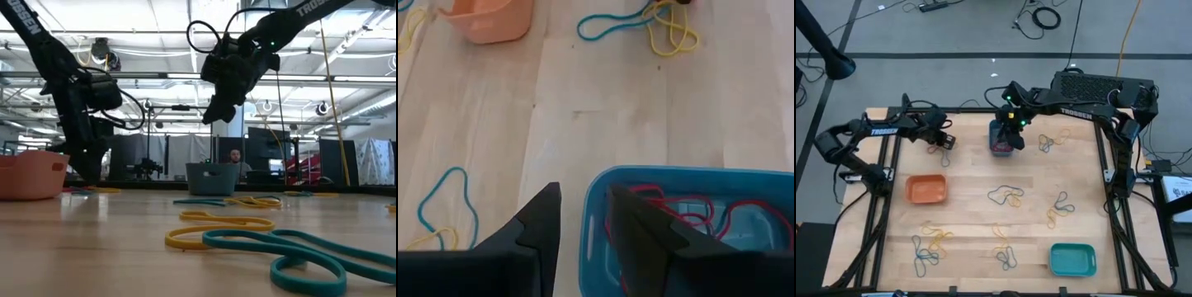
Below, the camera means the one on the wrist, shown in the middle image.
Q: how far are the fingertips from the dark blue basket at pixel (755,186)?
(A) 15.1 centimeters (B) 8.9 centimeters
A
